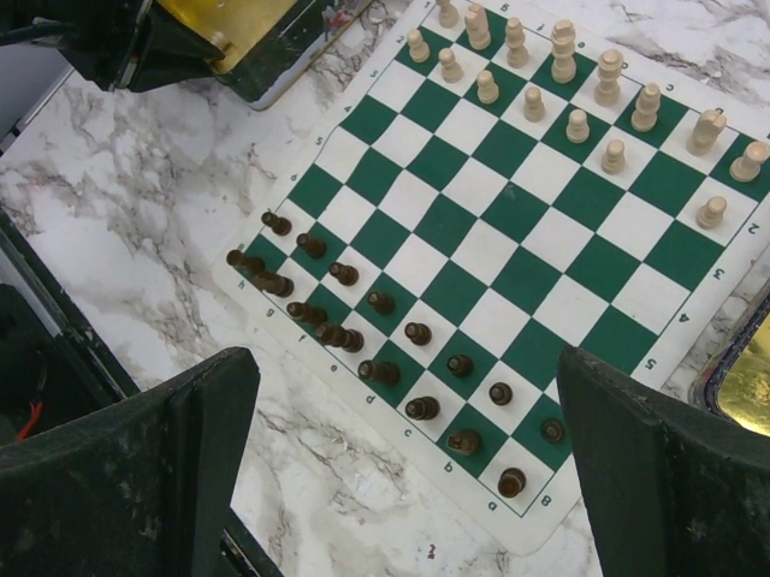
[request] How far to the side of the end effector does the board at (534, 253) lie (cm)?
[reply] right: 8.5 cm
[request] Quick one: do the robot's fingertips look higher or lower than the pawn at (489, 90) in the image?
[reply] lower
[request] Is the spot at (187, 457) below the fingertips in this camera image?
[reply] yes
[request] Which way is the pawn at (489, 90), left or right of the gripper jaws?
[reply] right
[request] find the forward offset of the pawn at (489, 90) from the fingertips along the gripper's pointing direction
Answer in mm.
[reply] 292 mm
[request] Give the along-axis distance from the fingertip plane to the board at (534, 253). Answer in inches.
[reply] 7.0 in
